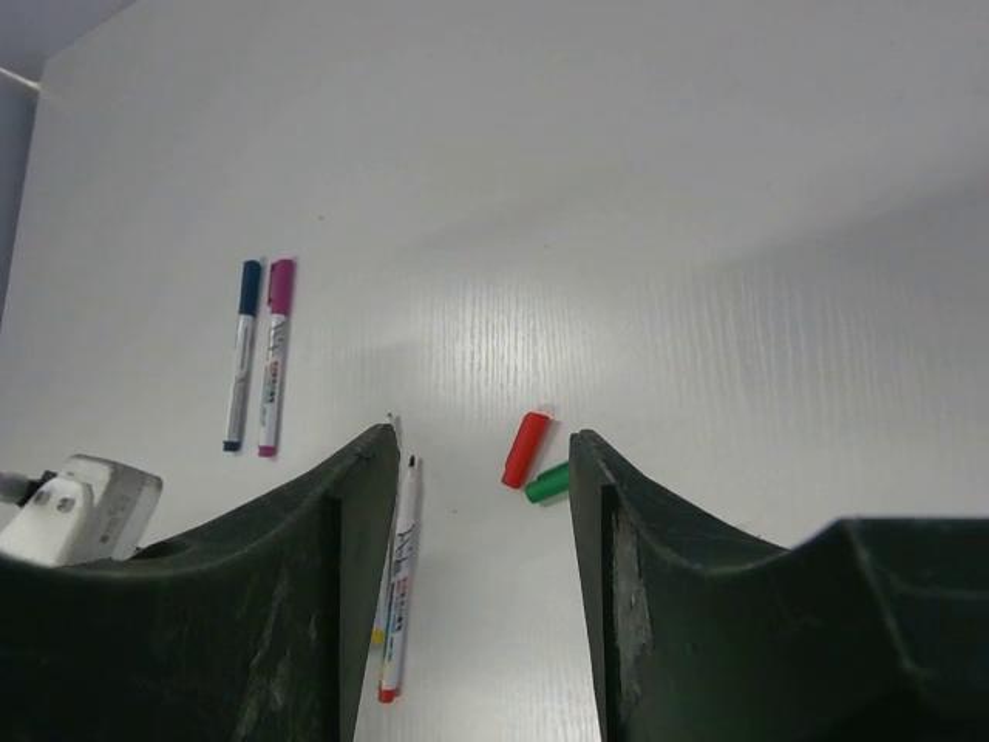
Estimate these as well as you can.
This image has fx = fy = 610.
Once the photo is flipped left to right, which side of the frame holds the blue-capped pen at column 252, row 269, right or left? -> right
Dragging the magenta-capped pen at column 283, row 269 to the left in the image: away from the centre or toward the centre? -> away from the centre
